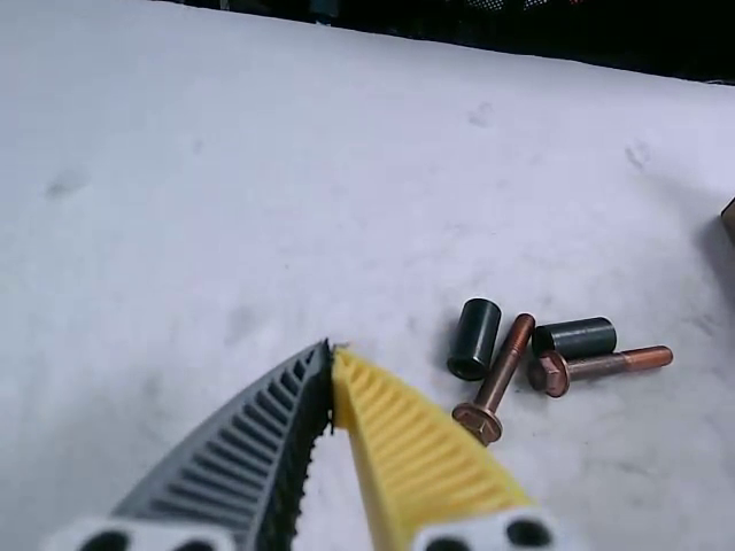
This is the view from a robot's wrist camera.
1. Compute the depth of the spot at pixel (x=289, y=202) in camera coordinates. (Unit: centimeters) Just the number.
27.9
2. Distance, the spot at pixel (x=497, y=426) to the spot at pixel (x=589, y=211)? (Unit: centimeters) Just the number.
16.8
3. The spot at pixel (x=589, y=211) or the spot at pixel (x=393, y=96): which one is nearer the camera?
spot at pixel (x=589, y=211)
